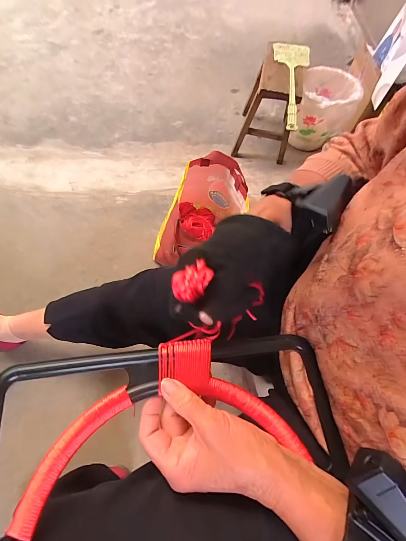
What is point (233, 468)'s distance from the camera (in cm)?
21.8

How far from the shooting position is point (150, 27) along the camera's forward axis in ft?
5.097

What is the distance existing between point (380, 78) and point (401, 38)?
0.374 feet

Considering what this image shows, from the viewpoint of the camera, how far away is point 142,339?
48.6cm

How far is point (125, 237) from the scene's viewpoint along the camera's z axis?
3.071ft

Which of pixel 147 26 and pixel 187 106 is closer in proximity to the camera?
pixel 187 106

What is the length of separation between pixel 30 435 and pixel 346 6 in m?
2.288

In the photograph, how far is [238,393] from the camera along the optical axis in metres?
0.278

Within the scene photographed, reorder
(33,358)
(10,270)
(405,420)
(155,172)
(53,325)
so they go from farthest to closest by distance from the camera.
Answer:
(155,172)
(10,270)
(33,358)
(53,325)
(405,420)

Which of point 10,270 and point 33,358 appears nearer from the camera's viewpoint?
point 33,358

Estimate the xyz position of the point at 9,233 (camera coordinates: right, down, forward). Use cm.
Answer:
(-68.8, -13.2, 91.5)

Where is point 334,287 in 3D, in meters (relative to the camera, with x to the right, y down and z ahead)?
(0.115, 0.015, 0.256)

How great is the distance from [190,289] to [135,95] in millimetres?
1434

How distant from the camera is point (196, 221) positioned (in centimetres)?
79.0

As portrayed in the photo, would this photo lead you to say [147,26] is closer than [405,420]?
No

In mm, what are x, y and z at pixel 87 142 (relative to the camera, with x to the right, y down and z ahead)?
(-506, -555, 1156)

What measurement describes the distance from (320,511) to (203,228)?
25.96 inches

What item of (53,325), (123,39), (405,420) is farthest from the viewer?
(123,39)

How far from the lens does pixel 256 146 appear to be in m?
1.198

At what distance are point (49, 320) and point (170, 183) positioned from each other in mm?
696

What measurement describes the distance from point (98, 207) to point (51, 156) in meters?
0.354

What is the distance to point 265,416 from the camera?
273mm

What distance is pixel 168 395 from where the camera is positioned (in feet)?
0.828
